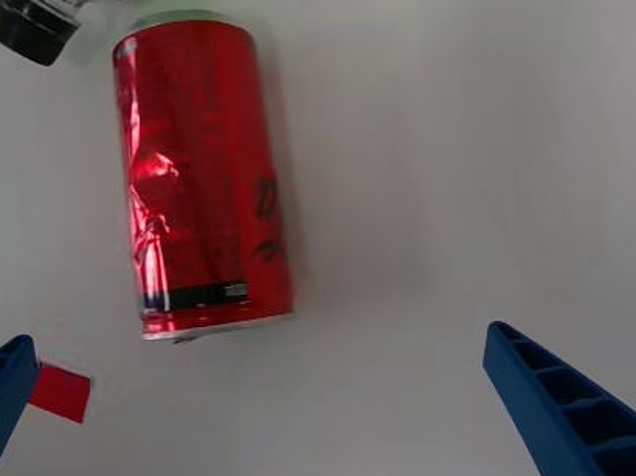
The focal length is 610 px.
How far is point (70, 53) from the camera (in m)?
0.277
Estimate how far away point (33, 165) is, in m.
0.277
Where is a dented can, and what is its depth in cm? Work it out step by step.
Position in the image: (202, 177)
Opposite edges: (174, 21), (222, 327)
Size in pixels = √((222 - 174)² + (327 - 21)²) = 310 px
Physical size ≈ 9.8 cm
Distance from the camera = focal length · physical size / size in pixels = 610 · 9.8 / 310 = 19.3 cm
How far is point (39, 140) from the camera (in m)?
0.277
